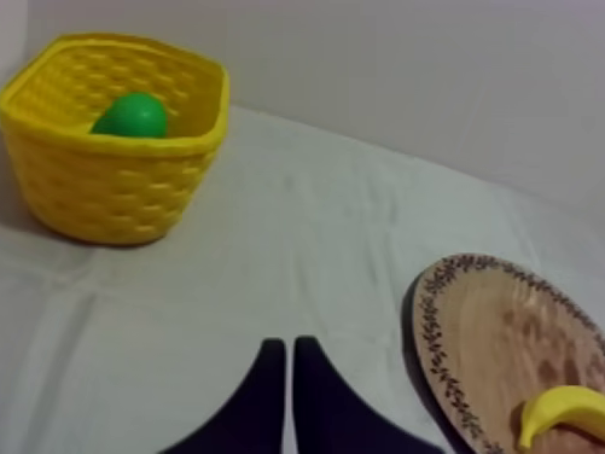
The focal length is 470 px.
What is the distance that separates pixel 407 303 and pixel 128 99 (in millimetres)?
323

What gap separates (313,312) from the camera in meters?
0.377

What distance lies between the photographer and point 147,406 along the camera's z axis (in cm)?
27.0

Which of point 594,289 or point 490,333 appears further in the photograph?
point 594,289

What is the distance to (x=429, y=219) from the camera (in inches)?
21.47

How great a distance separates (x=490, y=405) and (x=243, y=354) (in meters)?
0.203

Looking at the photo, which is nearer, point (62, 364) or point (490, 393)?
point (62, 364)

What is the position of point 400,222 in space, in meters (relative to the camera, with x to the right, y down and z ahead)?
(0.110, -0.005, 0.521)

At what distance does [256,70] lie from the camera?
615 millimetres

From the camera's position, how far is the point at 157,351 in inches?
12.02

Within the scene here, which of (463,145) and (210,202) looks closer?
(210,202)

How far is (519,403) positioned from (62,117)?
516mm

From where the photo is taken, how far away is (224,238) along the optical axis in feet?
1.380

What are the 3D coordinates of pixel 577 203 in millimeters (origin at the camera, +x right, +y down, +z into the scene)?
(473, -41, 701)

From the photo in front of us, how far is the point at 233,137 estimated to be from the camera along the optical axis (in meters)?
0.572

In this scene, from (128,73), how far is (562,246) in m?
0.605

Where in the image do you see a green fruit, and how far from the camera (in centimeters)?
(131, 116), 39.8 centimeters

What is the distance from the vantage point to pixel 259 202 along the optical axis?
47.9cm
